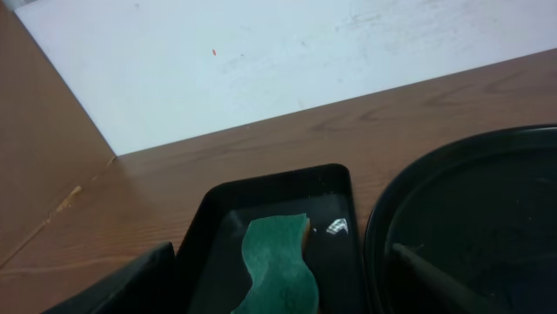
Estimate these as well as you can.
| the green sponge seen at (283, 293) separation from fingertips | 157 millimeters |
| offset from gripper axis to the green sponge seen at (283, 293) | 3 millimeters right, 130 millimeters down |
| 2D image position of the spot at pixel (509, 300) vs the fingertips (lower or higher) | lower |
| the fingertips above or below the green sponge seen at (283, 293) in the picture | above |
